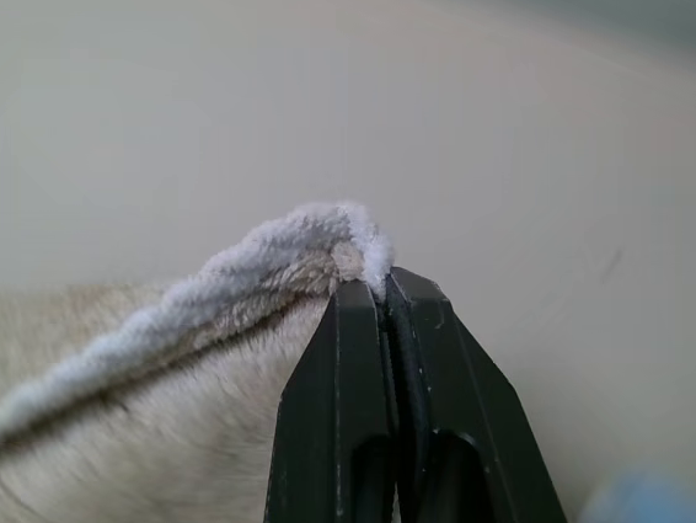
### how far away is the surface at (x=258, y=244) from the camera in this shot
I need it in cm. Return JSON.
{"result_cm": 9.6}

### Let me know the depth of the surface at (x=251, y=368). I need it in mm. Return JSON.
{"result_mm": 98}

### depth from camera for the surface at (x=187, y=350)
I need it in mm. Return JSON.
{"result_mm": 95}

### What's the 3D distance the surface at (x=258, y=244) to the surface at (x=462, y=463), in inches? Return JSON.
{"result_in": 2.2}

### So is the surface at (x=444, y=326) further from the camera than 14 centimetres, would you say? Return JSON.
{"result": false}

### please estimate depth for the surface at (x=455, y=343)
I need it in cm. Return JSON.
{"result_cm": 7.2}

